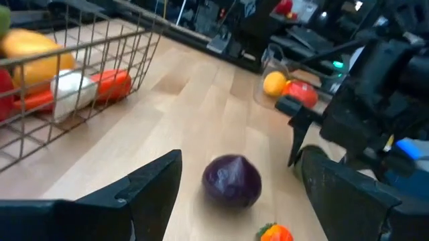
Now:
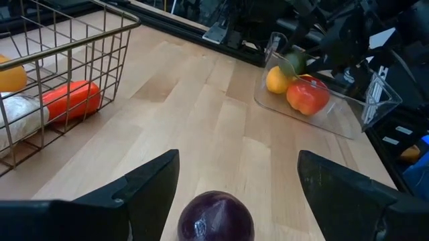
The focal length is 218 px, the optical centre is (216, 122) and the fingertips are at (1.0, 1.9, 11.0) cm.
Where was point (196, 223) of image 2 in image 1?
[219, 171]
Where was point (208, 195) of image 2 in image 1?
[225, 156]
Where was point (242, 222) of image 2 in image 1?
[253, 176]
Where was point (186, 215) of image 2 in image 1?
[211, 167]
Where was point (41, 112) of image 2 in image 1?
[96, 87]
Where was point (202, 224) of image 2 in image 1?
[223, 172]
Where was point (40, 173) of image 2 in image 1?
[87, 138]
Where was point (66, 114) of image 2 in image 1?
[108, 93]
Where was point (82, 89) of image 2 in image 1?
[121, 74]
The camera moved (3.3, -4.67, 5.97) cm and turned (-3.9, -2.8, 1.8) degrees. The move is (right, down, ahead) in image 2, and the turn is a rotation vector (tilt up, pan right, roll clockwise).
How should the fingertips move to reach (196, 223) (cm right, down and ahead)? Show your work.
Same point in image 1: (219, 171)
Lens distortion: small
Without the rotation = (219, 171) rotated by (3.9, 2.8, -1.8) degrees = (231, 155)
Disparity in y = 155 - 223 = -68 px
Pixels from centre = 155 - 122 = 33 px
Depth = (focal length * move down - pixels from centre * move ahead) / disparity = (218 * (-4.67) - 33 * 5.97) / (-68) = (-1018.06 - 197.01) / (-68) = -1215.07 / (-68) = 17.9 cm
Right of the camera = (x - centre x) * depth / focal length = (196 - 216) * 17.9 / 218 = -1.6 cm
Down from the camera = (y - centre y) * depth / focal length = (223 - 122) * 17.9 / 218 = 8.3 cm
From the fingertips = (right, down, depth) - fingertips = (-1.6, 8.3, 17.9) - (1.0, 1.9, 11.0) = (-2.6, 6.4, 6.9) cm
Would closing now pinch that exact spot? no
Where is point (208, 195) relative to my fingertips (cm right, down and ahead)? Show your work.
Same point in image 1: (225, 156)
Lens distortion: small
Without the rotation = (225, 156) rotated by (3.9, 2.8, -1.8) degrees = (236, 141)
Disparity in y = 141 - 195 = -54 px
Pixels from centre = 141 - 122 = 19 px
Depth = (focal length * move down - pixels from centre * move ahead) / disparity = (218 * (-4.67) - 19 * 5.97) / (-54) = (-1018.06 - 113.43) / (-54) = -1131.49 / (-54) = 21.0 cm
Right of the camera = (x - centre x) * depth / focal length = (208 - 216) * 21.0 / 218 = -0.8 cm
Down from the camera = (y - centre y) * depth / focal length = (195 - 122) * 21.0 / 218 = 7.0 cm
From the fingertips = (right, down, depth) - fingertips = (-0.8, 7.0, 21.0) - (1.0, 1.9, 11.0) = (-1.8, 5.1, 10.0) cm
Would closing now pinch that exact spot? no
